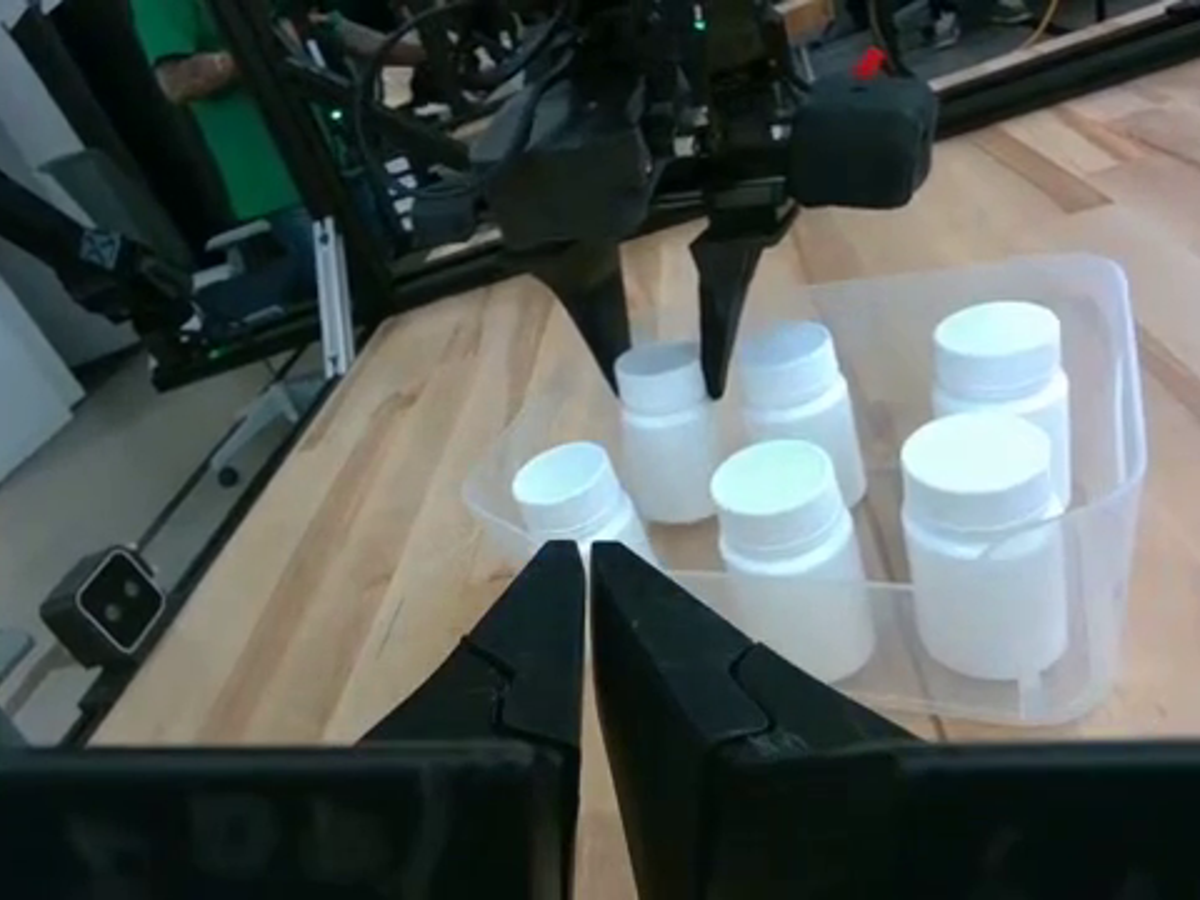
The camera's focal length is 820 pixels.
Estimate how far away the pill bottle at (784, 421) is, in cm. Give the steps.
Real size ~ 3.9 cm
Edge pixels: (745, 429), (851, 408)
Size in pixels = sqrt((851 - 745)**2 + (429 - 408)**2) = 108 px
Depth = focal length * real size / size in pixels = 820 * 3.9 / 108 = 29.6 cm
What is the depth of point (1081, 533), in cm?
20.0
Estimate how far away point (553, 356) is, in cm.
57.0
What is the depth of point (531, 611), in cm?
8.2
